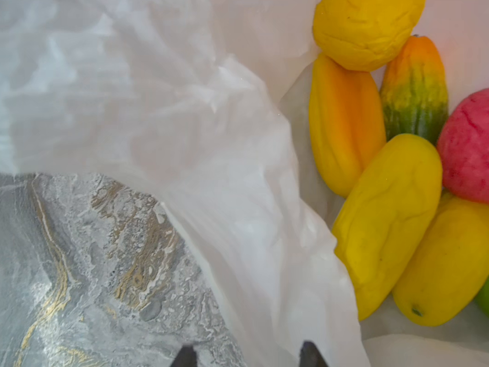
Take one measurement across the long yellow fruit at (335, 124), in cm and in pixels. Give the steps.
Real size ~ 5.0 cm
Edge pixels: (309, 128), (382, 118)
Apparent size = sqrt((382 - 309)**2 + (128 - 118)**2) = 74 px
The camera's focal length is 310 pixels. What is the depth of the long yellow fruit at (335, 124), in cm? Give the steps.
Depth = focal length * real size / apparent size = 310 * 5.0 / 74 = 20.9 cm
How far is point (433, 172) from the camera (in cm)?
17.3
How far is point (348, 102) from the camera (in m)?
0.207
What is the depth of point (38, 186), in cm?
23.5
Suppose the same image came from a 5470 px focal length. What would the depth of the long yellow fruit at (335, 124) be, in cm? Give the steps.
Depth = focal length * real size / apparent size = 5470 * 5.0 / 74 = 369.6 cm
